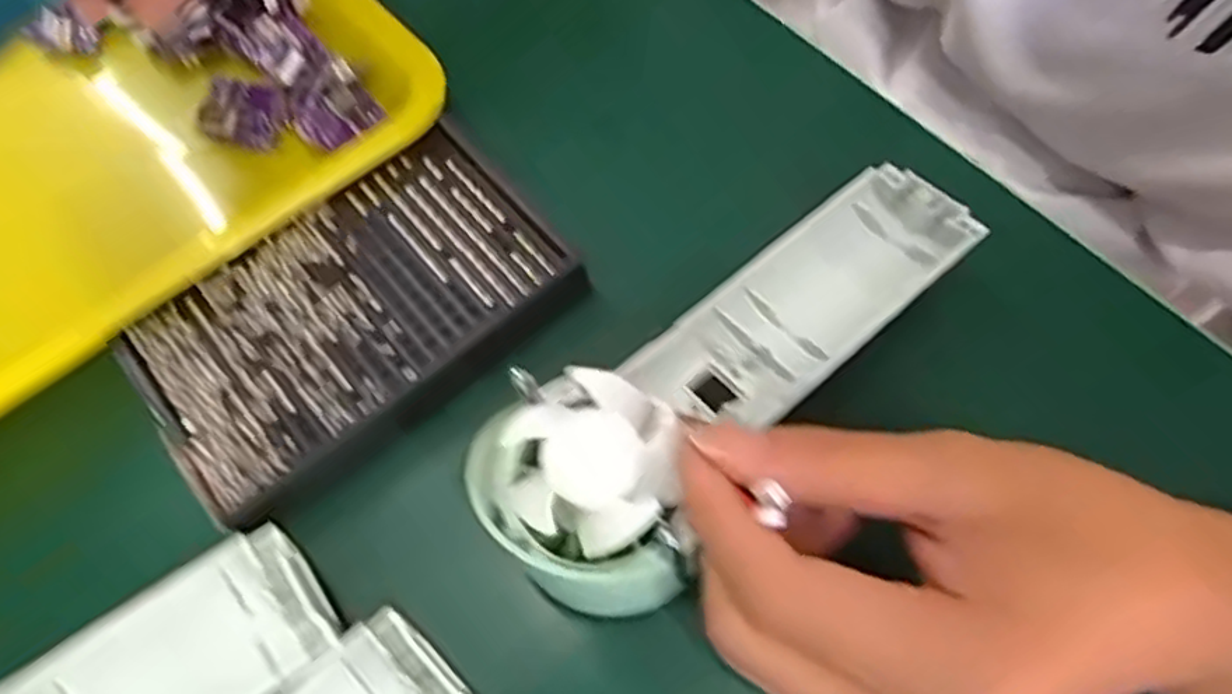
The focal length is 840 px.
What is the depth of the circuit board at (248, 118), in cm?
31.9
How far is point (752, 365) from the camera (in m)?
0.24
